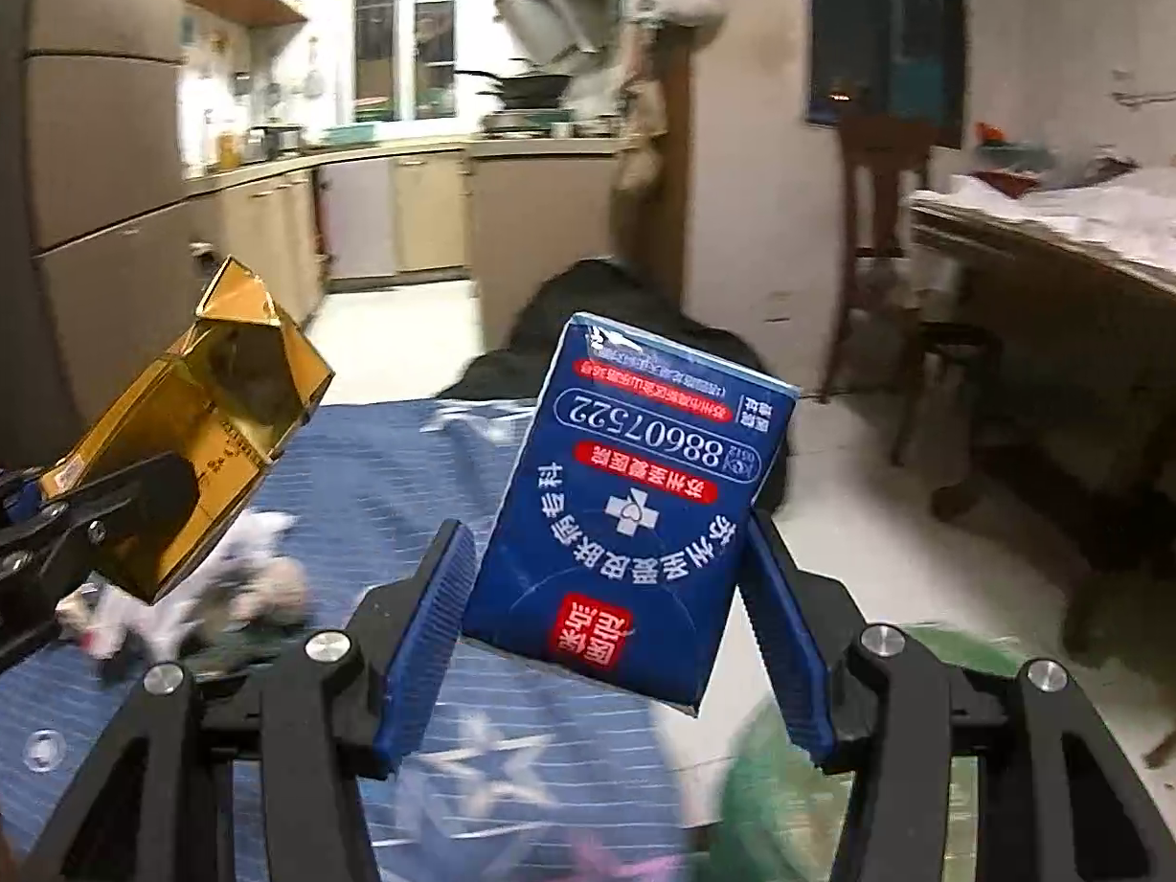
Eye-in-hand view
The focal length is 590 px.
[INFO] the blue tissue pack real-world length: 65 millimetres
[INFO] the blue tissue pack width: 45 millimetres
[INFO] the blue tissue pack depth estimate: 103 millimetres
